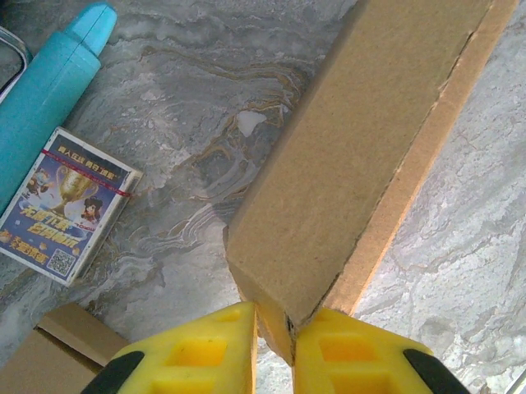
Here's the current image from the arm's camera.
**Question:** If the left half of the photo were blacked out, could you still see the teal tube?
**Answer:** No

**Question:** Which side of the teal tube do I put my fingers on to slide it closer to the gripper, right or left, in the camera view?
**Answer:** Left

